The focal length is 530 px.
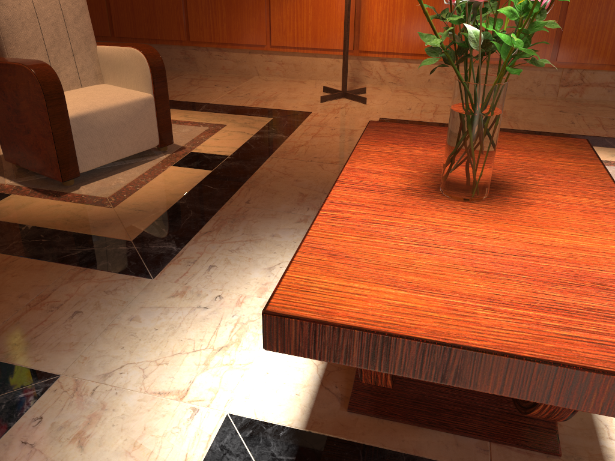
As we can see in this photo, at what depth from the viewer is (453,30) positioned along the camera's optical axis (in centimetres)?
119

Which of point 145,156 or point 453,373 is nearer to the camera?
point 453,373

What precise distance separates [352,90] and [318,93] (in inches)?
11.6

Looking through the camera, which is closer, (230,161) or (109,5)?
(230,161)

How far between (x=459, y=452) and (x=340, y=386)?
1.14 ft

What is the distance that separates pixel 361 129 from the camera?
11.6 ft

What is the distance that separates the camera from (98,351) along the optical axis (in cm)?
159

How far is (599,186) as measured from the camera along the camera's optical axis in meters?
1.39

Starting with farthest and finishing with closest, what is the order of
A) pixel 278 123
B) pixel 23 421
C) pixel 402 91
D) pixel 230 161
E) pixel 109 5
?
pixel 109 5 > pixel 402 91 > pixel 278 123 > pixel 230 161 > pixel 23 421

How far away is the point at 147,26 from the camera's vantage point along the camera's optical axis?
5032mm

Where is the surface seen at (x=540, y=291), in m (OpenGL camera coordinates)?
(0.42, -0.15, -0.96)

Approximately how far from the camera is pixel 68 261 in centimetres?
204

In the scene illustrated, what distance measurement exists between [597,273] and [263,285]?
115 cm

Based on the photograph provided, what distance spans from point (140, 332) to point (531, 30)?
1.36 m

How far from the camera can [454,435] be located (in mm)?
1324

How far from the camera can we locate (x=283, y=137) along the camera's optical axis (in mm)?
3398

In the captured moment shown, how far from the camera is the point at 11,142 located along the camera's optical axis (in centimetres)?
273

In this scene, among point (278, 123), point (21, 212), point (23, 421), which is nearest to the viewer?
point (23, 421)

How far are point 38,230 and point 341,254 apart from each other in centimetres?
169

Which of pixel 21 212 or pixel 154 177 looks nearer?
pixel 21 212

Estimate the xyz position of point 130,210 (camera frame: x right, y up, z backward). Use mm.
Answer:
(-810, -8, -2428)

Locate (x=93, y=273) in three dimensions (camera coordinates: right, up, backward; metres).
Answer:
(-0.79, -0.24, -1.96)

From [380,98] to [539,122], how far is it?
1.21 metres
